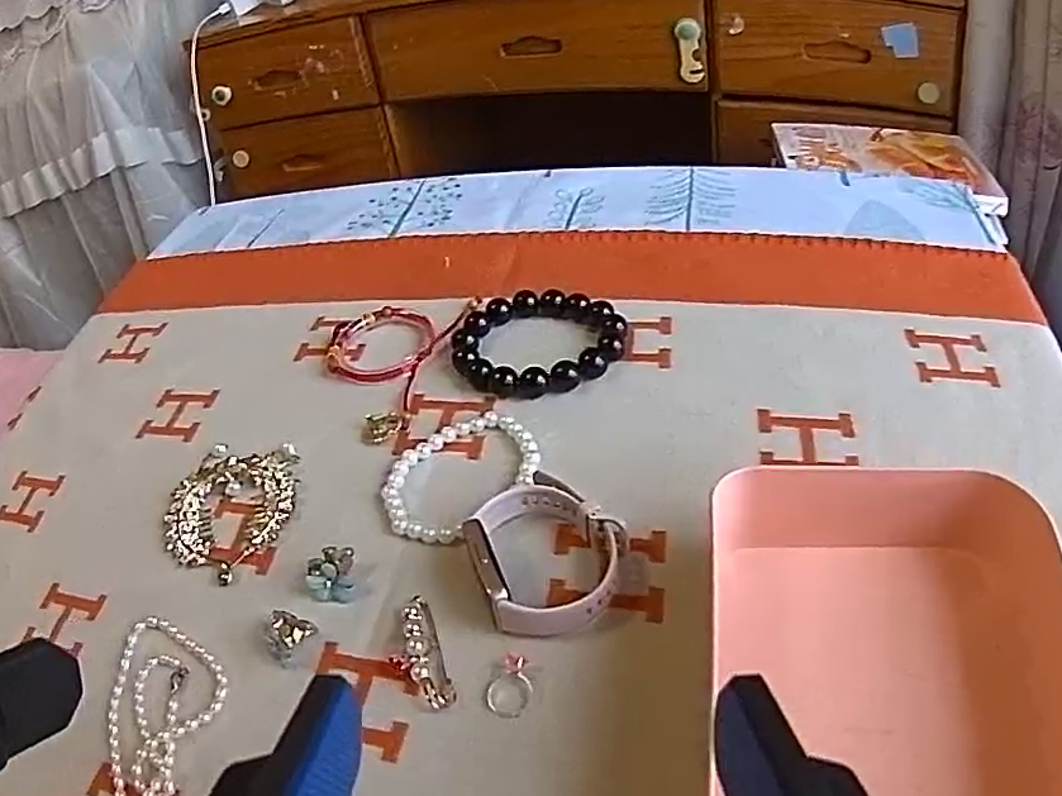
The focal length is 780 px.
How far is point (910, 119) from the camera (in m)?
0.88
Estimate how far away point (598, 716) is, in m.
0.27
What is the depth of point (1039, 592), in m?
0.23
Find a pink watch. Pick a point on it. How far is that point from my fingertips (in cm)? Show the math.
Where the fingertips would meet: pixel (544, 701), depth ~ 12.9 cm
Pink watch: pixel (551, 499), depth ~ 32.4 cm
Forward = object depth - fingertip depth = 32.4 - 12.9 = 19.5 cm
Right of the fingertips ~ 0.5 cm
Down from the fingertips ~ -3.2 cm
Distance = sqrt(forward**2 + right**2 + down**2) = sqrt(19.5**2 + 0.5**2 + (-3.2)**2) = 19.8 cm
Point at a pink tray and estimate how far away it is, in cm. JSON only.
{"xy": [903, 608], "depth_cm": 27.2}
